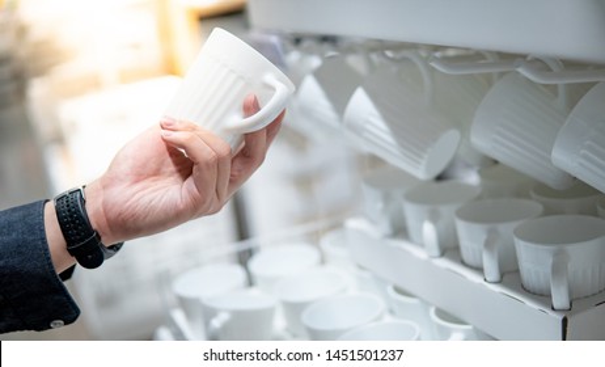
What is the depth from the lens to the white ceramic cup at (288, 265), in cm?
121.9
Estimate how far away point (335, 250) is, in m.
1.172
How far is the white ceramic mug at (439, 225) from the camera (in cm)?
88.3
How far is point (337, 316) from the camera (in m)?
1.000
